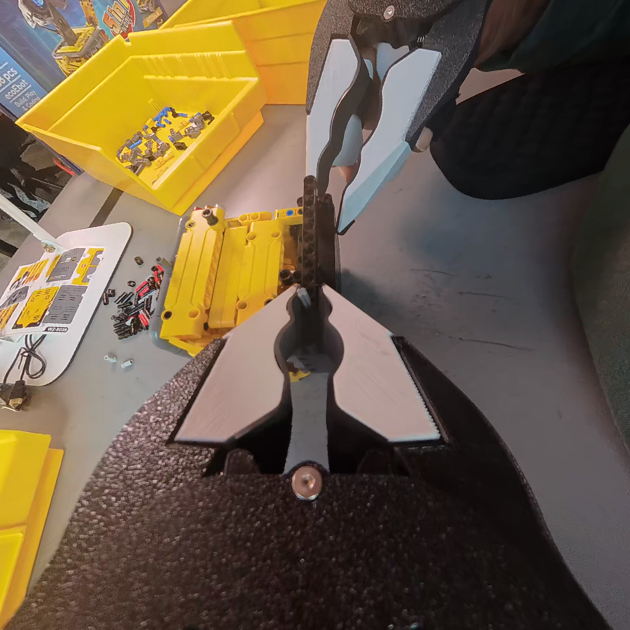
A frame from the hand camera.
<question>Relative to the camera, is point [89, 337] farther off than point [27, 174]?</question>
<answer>no</answer>
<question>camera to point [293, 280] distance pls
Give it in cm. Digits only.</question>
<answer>15.5</answer>
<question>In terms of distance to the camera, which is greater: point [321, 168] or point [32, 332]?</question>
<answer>point [32, 332]</answer>
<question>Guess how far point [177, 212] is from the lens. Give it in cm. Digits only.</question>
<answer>33.9</answer>
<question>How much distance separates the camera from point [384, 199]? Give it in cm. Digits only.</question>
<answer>26.2</answer>
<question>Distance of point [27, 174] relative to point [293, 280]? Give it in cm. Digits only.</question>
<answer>282.7</answer>
